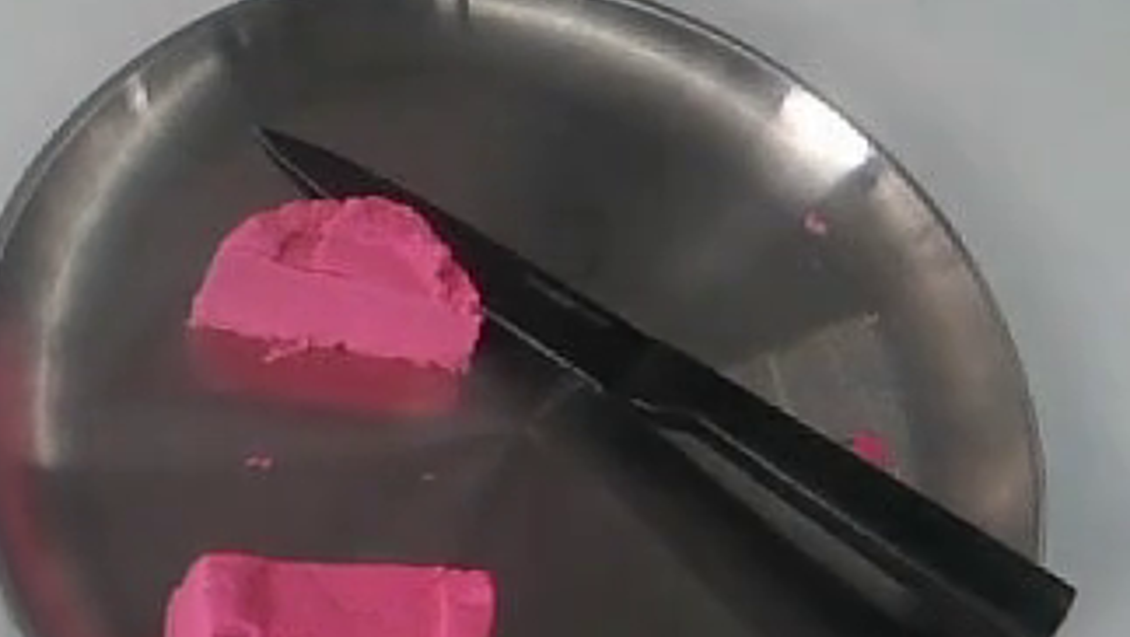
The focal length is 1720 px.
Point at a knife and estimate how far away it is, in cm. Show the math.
Position in the image: (981, 582)
Endpoints: (304, 140), (1052, 633)
Apparent size = √((1052 − 304)² + (633 − 140)²) = 896 px
Physical size ≈ 22.3 cm
Distance = focal length × physical size ÷ apparent size = 1720 × 22.3 ÷ 896 = 42.8 cm
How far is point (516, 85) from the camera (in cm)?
46.8
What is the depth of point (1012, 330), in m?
0.474
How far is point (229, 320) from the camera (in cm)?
41.4
